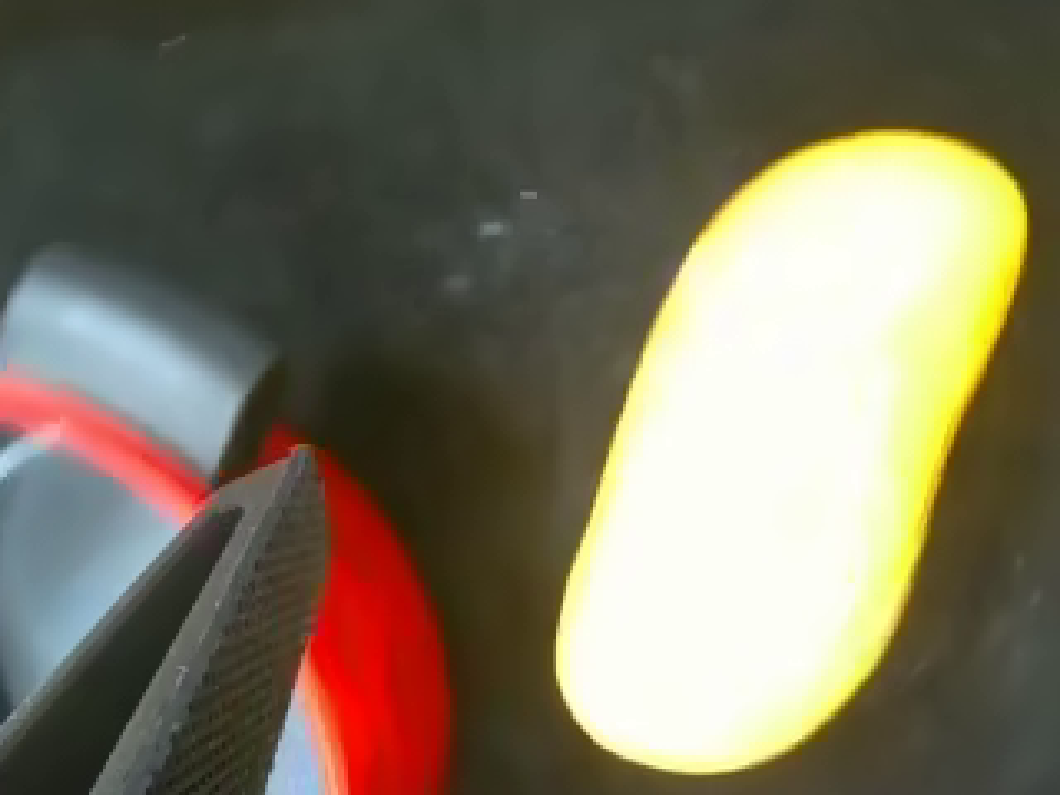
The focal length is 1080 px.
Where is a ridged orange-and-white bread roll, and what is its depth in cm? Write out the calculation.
Position in the image: (823, 339)
Opposite edges: (671, 766), (894, 135)
Size in the image = √((894 - 671)² + (766 - 135)²) = 669 px
Real size ≈ 11.3 cm
Depth = focal length · real size / size in the image = 1080 · 11.3 / 669 = 18.2 cm
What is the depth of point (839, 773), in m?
0.224
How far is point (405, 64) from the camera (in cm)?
21.2
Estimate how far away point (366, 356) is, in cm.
22.5
